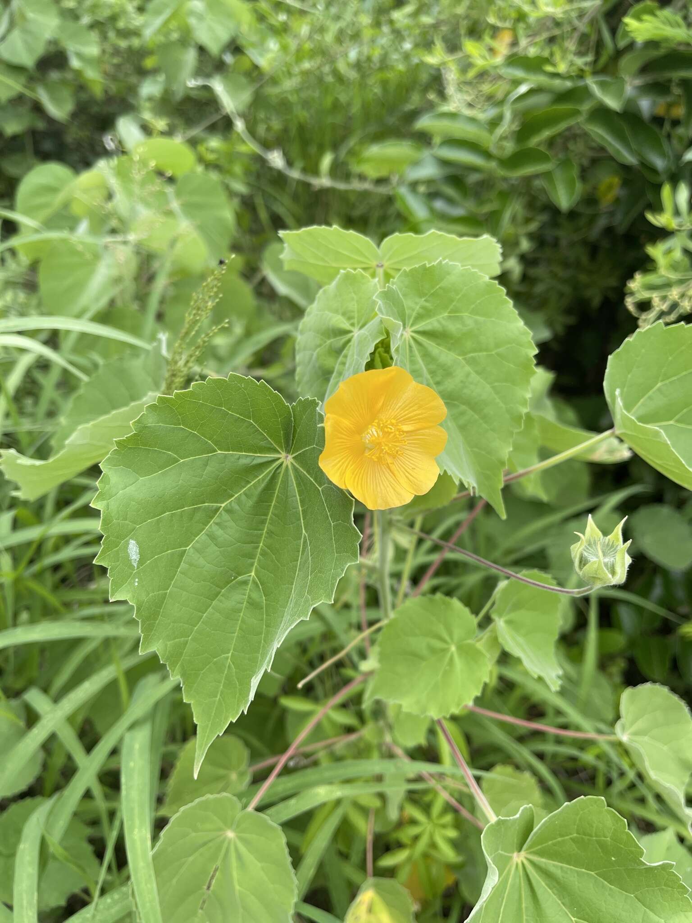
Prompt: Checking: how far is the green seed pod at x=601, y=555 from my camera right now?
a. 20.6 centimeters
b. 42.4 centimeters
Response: a.

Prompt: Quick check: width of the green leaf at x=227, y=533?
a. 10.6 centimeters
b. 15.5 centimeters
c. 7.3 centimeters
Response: c.

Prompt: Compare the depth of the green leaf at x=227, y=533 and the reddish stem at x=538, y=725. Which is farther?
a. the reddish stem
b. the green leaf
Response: a.

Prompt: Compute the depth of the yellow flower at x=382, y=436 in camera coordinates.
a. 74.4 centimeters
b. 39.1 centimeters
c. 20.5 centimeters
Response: c.

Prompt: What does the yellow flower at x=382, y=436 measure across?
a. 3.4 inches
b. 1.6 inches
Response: b.

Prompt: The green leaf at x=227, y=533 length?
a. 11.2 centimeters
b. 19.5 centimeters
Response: a.

